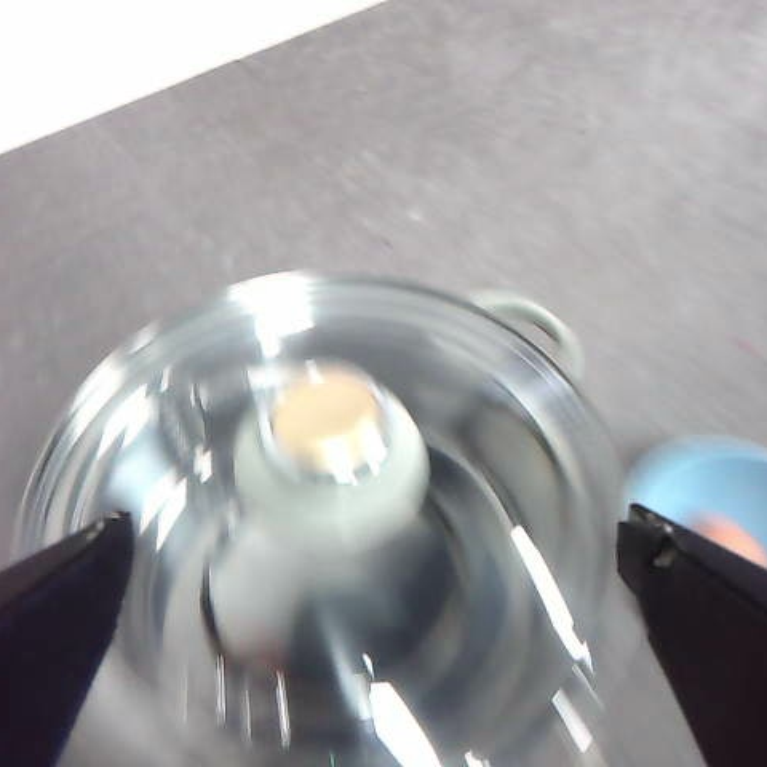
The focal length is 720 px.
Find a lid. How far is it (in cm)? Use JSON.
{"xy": [365, 483], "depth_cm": 26.1}
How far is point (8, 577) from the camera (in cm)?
10.2
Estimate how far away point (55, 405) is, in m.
0.48
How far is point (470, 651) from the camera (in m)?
0.29
